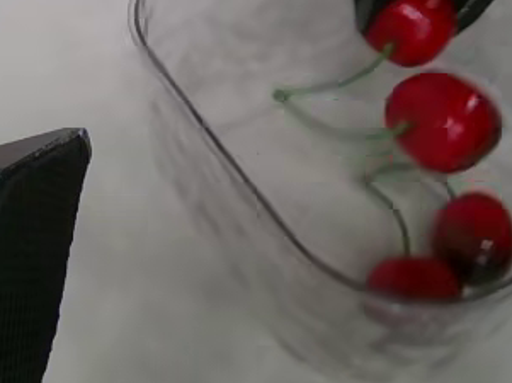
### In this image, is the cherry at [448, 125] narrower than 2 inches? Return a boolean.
true

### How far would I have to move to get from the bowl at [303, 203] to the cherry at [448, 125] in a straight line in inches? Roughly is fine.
~3 inches

